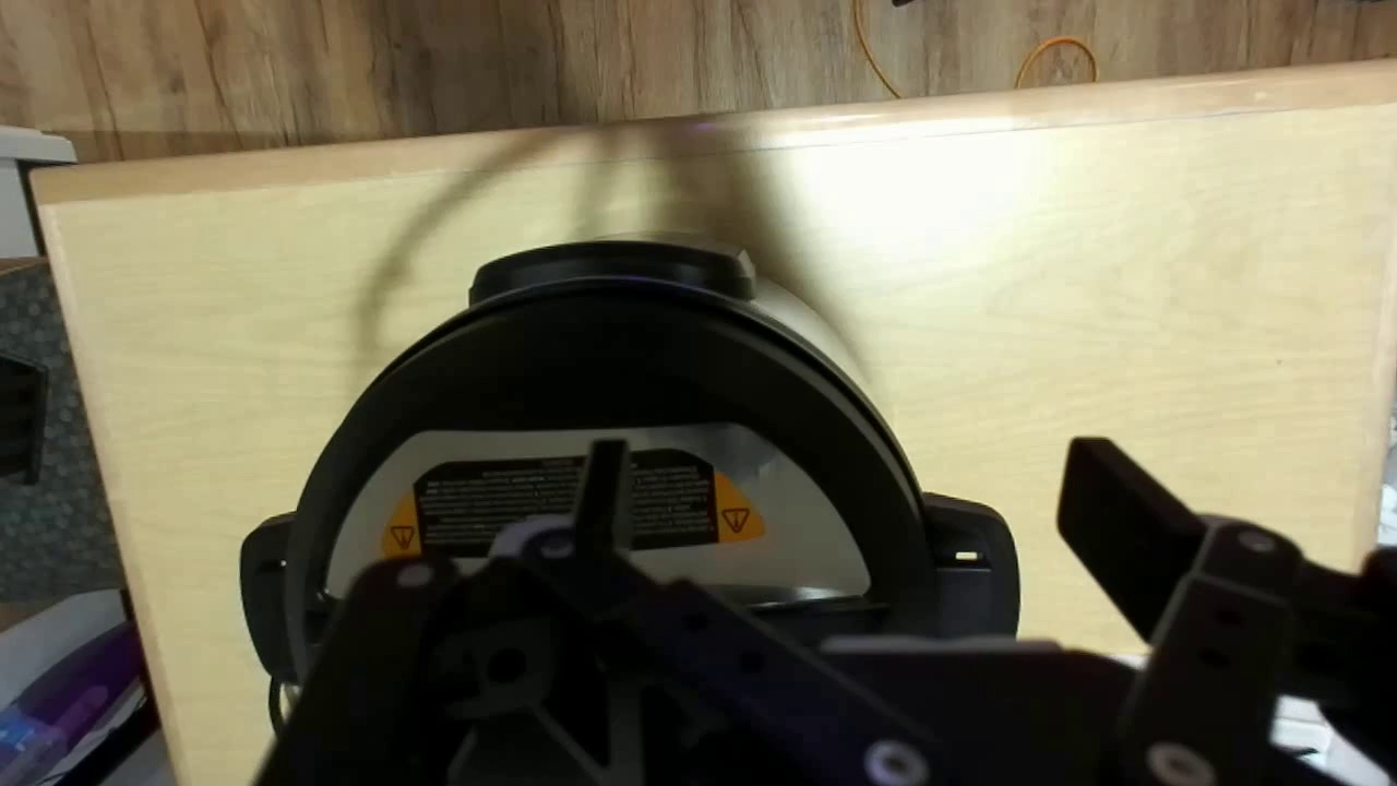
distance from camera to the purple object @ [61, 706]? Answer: It's 122.5 cm away.
